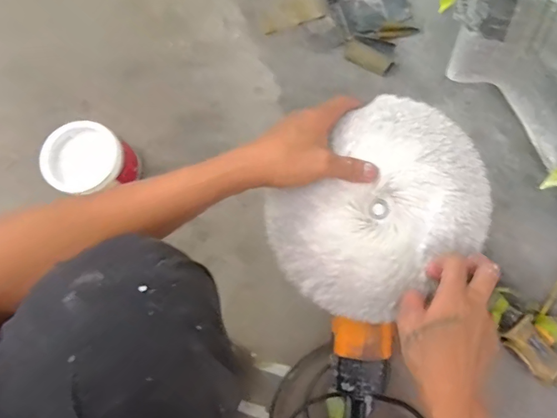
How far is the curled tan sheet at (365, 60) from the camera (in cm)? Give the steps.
Opposite edges: (344, 45), (390, 68)
Actual size ≈ 8.3 cm
Size in pixels = √((390 - 344)² + (68 - 45)²) = 51 px
Focal length ≈ 410 px
Depth = focal length · actual size / size in pixels = 410 · 8.3 / 51 = 66.7 cm
